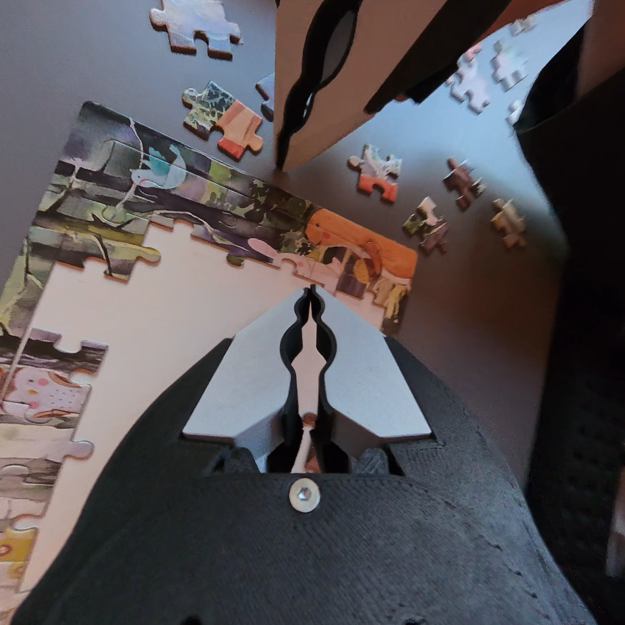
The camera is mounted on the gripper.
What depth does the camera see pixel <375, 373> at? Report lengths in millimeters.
Pixel <375, 373> sits about 81 millimeters away.
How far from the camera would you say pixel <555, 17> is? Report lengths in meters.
0.267 meters or so.
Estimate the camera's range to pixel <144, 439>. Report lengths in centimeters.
It's about 6.4 centimeters away.
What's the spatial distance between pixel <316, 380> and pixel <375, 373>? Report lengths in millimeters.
It's about 94 millimeters.
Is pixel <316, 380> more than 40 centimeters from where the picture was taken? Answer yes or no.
no
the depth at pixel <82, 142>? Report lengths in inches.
5.2 inches or so.
